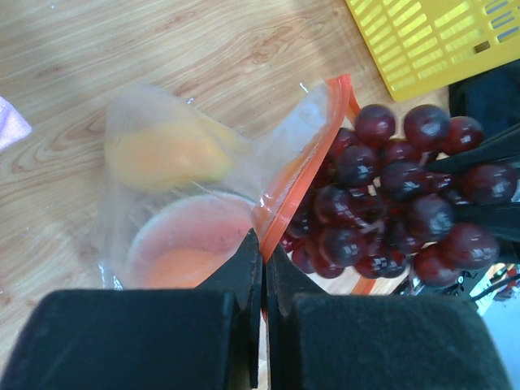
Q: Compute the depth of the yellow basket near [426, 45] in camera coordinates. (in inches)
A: About 14.6 inches.
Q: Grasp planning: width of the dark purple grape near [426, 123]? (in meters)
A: 0.017 meters
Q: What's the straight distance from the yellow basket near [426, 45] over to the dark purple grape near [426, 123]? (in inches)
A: Somewhere around 12.4 inches.
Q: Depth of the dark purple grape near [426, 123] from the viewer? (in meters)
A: Approximately 0.126 meters.
